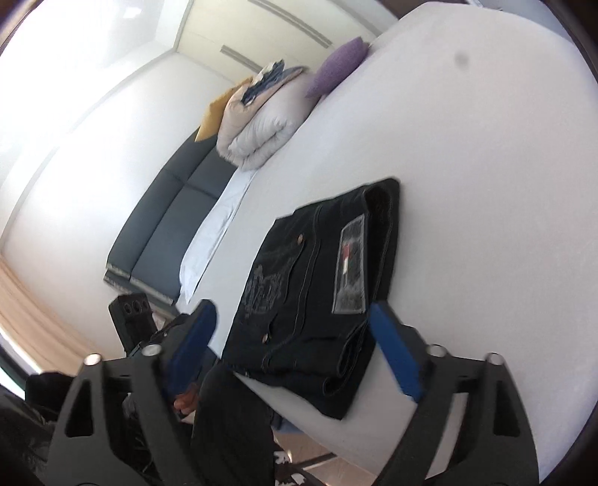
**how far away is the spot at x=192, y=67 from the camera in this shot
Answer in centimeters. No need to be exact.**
About 217cm

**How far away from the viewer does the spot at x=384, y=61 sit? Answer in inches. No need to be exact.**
About 21in

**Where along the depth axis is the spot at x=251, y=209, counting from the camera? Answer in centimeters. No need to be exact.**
About 93cm

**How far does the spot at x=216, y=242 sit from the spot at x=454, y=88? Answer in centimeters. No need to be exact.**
About 123cm

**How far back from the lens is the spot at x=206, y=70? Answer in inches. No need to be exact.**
About 89in

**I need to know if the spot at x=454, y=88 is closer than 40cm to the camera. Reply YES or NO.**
YES

